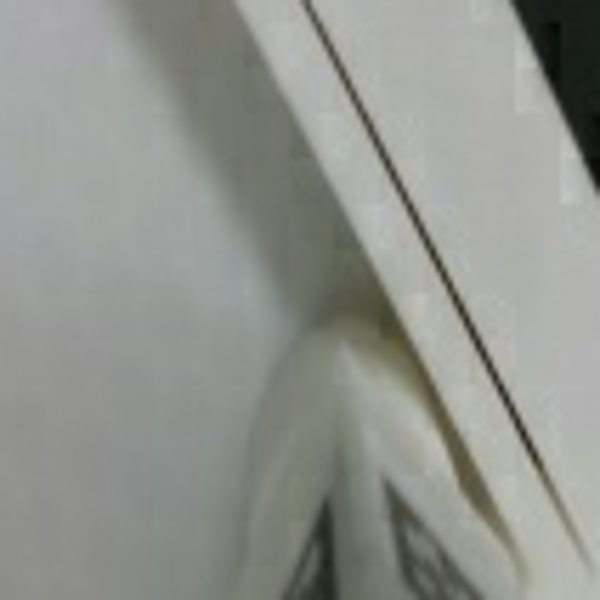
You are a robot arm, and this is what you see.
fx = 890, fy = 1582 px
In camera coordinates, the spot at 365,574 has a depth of 8.5cm.
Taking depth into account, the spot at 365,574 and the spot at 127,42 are 8.2cm apart.
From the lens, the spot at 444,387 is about 13.1cm away.
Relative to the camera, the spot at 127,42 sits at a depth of 14.9cm.
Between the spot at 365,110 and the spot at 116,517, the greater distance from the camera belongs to the spot at 116,517.
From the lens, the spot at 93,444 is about 15.6cm away.
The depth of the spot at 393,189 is 12.7cm.
